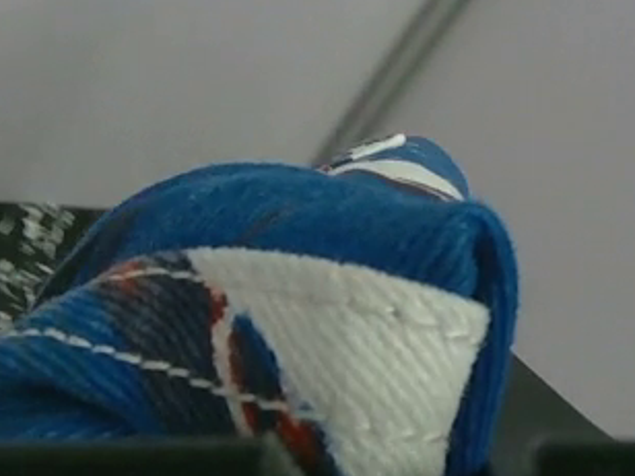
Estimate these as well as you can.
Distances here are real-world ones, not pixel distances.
distance between the spot at pixel <213, 46> and the spot at pixel <186, 281> ... 671 mm
the spot at pixel <431, 56> camera depth ... 758 mm
the spot at pixel <390, 73> depth from viewpoint ... 792 mm
the spot at pixel <137, 170> camera distance ... 826 mm
distance from camera to the spot at pixel <186, 281> ... 81 mm
line length the spot at pixel <194, 359> to the spot at pixel <431, 56> ... 715 mm
the spot at pixel <192, 73> z distance from camera ... 742 mm
far object the spot at pixel <213, 46> vs the spot at pixel <194, 359> ... the spot at pixel <213, 46>
